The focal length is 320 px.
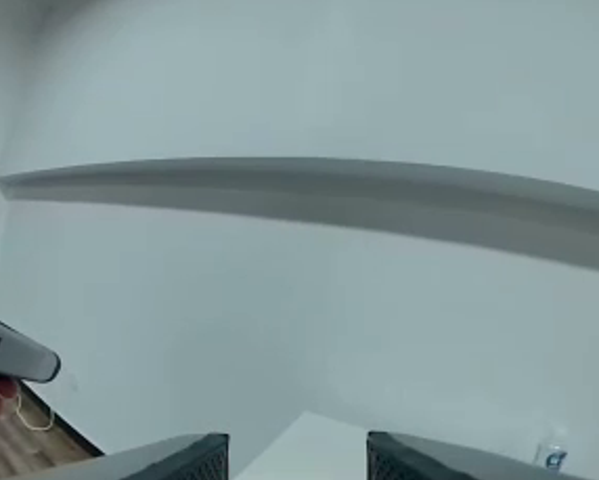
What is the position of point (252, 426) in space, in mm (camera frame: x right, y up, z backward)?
(-161, -634, -964)

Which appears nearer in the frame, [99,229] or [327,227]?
[327,227]

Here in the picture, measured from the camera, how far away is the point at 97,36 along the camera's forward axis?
1551 millimetres

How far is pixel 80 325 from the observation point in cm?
140.9

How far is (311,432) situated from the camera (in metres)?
0.720

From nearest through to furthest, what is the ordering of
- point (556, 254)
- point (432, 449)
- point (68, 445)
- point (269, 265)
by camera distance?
point (432, 449) → point (556, 254) → point (269, 265) → point (68, 445)

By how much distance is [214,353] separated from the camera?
1068mm

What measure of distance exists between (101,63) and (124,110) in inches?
19.94

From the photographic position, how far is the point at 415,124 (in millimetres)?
781

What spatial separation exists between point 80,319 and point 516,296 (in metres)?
1.856

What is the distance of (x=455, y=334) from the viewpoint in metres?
0.791

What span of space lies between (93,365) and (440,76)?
183.4 cm

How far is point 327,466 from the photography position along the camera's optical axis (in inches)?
22.76

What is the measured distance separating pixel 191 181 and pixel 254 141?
41.2 centimetres

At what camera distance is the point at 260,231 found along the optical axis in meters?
1.076

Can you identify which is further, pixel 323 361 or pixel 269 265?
pixel 269 265

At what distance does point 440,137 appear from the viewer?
0.751 meters

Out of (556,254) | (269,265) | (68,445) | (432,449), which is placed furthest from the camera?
(68,445)

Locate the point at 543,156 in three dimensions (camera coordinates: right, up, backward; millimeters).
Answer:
(576, 213, -651)

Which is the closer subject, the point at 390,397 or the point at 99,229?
the point at 390,397

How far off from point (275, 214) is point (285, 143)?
0.823ft

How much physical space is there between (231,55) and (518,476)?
1.275 metres

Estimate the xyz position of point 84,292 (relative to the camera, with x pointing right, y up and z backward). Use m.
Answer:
(-1.099, -0.244, -1.426)
